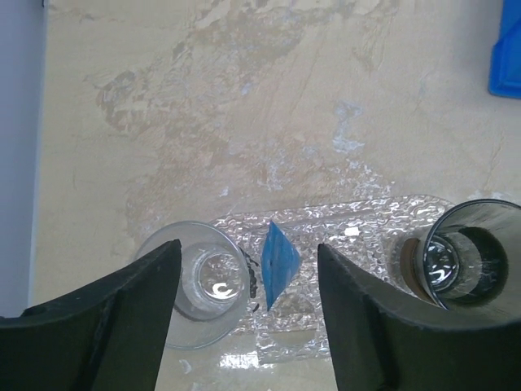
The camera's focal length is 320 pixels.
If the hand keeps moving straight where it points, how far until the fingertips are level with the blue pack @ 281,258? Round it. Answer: Approx. 2 centimeters.
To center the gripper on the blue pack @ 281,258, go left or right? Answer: Easy: right.
